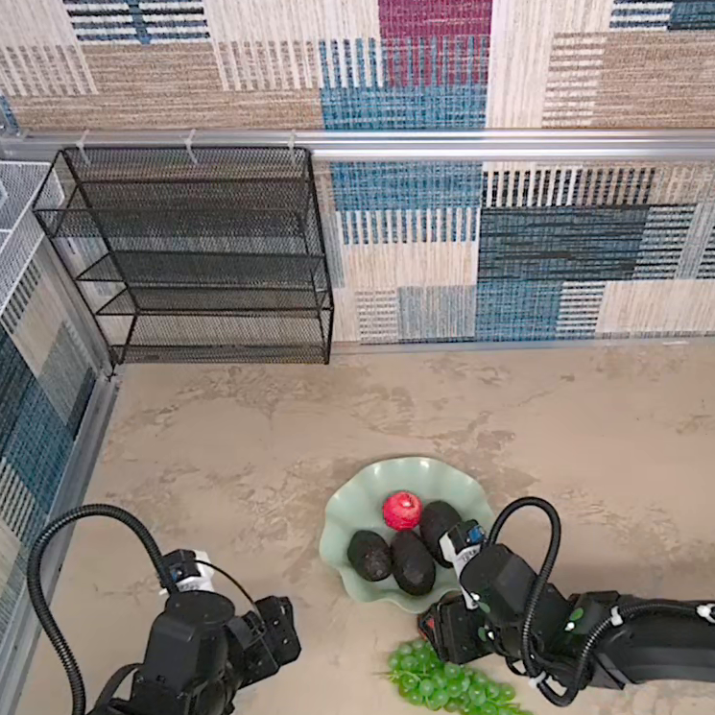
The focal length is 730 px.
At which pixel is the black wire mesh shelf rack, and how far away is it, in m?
(180, 254), 1.127 m
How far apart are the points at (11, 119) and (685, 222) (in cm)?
94.7
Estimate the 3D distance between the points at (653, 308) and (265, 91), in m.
0.700
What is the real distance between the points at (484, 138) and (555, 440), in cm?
44.9
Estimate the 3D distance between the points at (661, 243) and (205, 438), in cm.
77.2
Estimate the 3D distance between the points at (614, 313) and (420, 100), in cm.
49.6
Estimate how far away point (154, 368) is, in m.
1.227
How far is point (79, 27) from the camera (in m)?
0.856
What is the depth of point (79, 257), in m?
1.115
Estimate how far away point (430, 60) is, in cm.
89.7
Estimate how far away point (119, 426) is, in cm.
113.8
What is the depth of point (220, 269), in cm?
114.8
